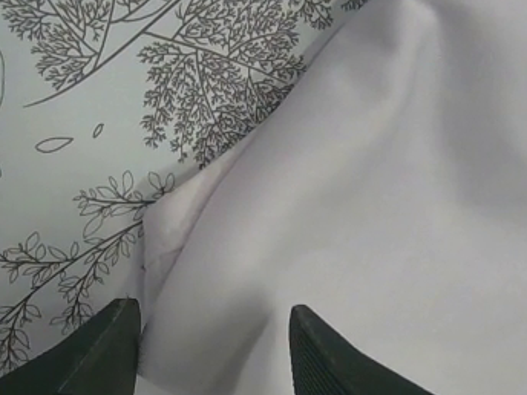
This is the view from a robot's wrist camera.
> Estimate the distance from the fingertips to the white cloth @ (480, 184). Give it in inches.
3.7 in.
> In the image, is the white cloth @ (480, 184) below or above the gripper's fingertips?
Above.
